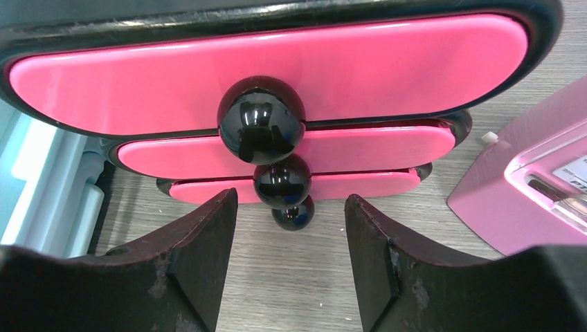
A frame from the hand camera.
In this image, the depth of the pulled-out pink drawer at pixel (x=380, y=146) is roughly 15.2 centimetres.
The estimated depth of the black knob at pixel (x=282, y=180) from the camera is 15.0 centimetres.
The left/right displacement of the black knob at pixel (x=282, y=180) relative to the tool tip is 0.3 centimetres left.
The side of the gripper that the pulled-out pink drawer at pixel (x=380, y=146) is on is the right.
